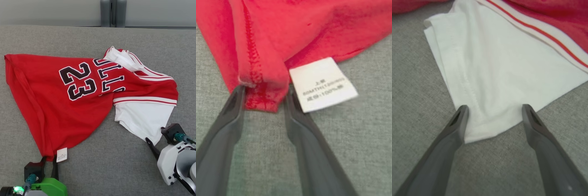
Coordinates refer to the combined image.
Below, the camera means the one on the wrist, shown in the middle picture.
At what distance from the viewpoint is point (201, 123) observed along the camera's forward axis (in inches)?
3.61

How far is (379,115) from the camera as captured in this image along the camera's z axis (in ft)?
0.359

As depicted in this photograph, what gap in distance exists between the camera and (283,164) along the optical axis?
0.312 feet

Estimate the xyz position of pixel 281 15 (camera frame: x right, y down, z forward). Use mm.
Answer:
(-8, -59, 119)

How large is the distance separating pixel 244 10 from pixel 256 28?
0.016m

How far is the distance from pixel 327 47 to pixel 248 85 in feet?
0.186

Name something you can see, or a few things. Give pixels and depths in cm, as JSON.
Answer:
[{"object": "white label", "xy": [321, 83], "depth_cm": 9.9}]

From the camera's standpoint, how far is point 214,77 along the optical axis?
10.0cm

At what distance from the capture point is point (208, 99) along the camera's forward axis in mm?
95

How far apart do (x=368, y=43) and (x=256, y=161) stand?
10.1 cm

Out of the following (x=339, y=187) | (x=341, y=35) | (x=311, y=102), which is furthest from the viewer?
(x=341, y=35)

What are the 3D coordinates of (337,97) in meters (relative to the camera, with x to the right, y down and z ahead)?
(0.021, -0.001, 0.092)

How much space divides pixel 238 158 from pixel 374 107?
82mm

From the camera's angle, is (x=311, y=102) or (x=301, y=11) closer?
(x=311, y=102)

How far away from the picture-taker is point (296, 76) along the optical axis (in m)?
0.105

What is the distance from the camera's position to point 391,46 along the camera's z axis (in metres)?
0.124

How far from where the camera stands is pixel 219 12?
4.33 inches

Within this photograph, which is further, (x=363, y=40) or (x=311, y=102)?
(x=363, y=40)
